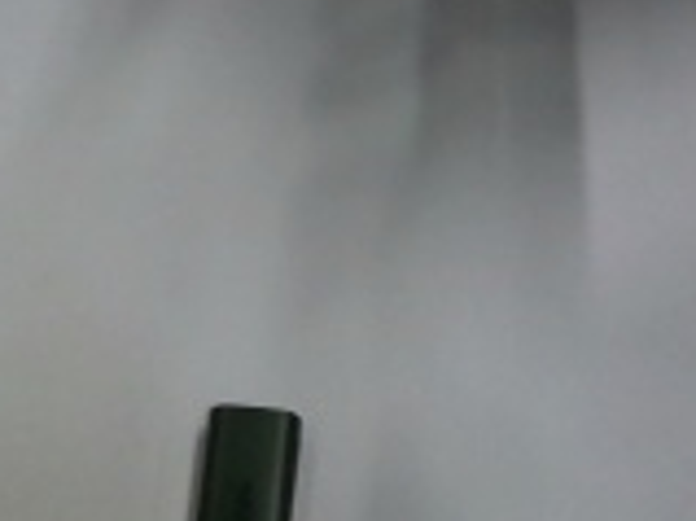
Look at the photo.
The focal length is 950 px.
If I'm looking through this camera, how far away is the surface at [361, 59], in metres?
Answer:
It's 0.253 m away.
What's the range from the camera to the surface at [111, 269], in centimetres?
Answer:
Around 21.0 cm.
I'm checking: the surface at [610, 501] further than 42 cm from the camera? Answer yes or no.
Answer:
no
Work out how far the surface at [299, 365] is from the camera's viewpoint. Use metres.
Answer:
Roughly 0.200 m.
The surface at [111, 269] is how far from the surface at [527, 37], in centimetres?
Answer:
roughly 12.5 cm
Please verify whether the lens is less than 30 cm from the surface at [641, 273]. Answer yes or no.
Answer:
yes
